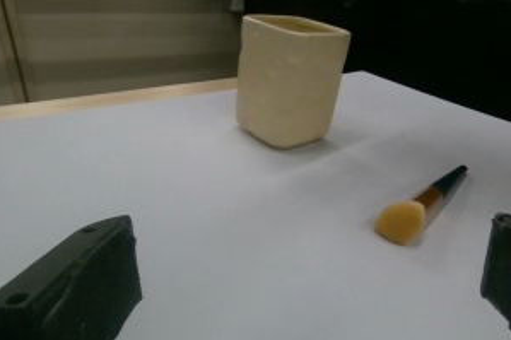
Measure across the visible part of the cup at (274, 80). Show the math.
Physical span ~ 9.7 cm
Edge pixels: (238, 78), (339, 86)
Apparent span = sqrt((339 - 238)**2 + (86 - 78)**2) = 101 px
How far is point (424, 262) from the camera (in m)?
0.25
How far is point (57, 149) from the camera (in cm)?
31.0
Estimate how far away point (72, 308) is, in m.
0.07
